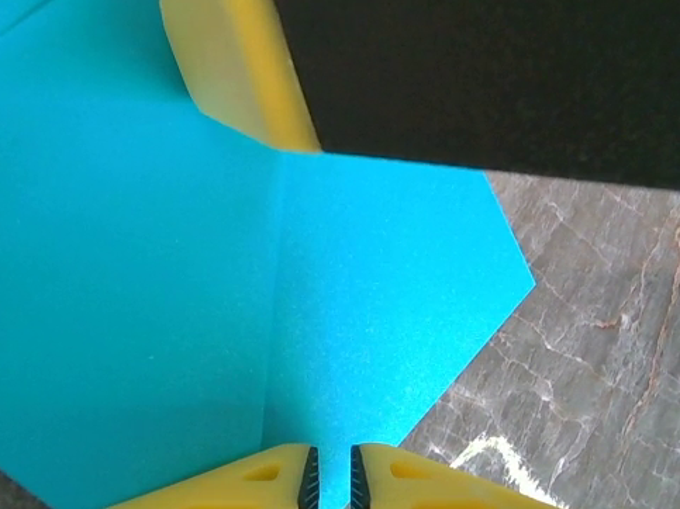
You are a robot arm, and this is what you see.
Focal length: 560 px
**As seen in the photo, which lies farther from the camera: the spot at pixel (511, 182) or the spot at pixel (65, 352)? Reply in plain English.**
The spot at pixel (511, 182) is the farther one.

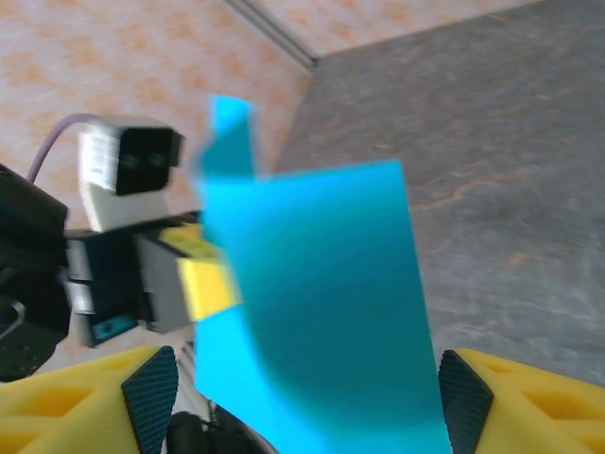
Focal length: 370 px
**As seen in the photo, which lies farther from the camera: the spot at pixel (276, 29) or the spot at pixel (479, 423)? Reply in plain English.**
The spot at pixel (276, 29) is the farther one.

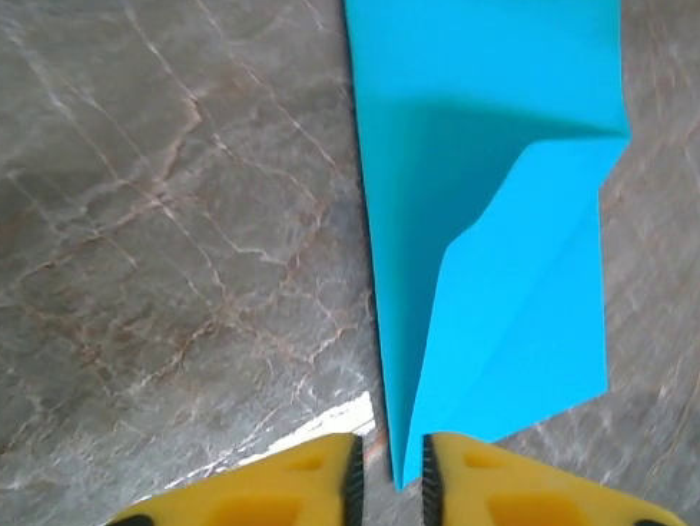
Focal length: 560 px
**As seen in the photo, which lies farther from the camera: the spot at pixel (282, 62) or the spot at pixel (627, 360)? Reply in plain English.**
The spot at pixel (627, 360) is the farther one.

